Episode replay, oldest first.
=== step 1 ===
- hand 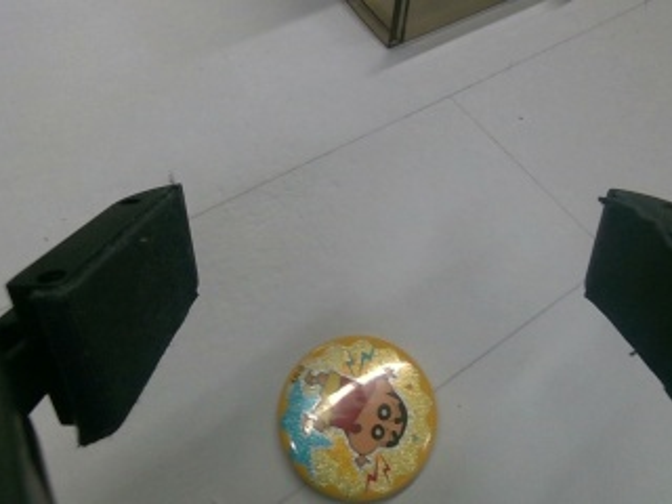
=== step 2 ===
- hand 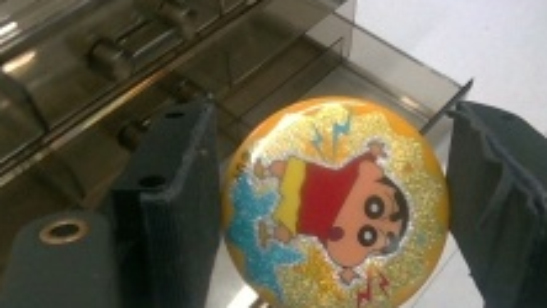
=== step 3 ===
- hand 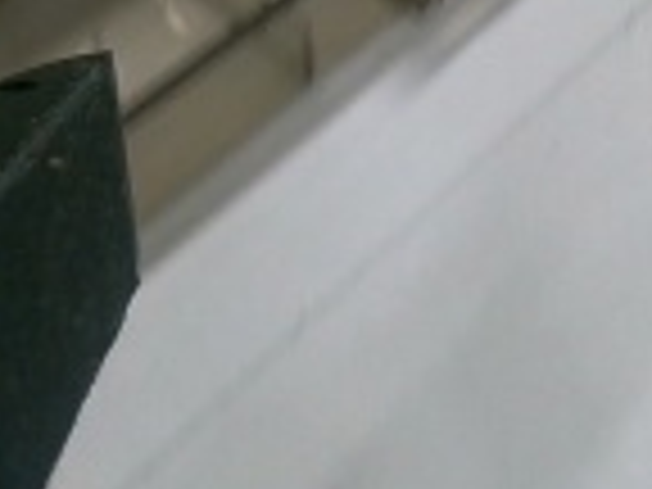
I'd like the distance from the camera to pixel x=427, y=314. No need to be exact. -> 0.17 m
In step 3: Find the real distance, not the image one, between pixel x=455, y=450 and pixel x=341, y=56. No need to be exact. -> 0.08 m
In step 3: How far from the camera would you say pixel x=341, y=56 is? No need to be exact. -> 0.20 m
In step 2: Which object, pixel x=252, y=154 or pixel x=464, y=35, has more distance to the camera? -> pixel x=464, y=35
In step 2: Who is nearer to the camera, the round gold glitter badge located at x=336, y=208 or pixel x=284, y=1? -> the round gold glitter badge located at x=336, y=208
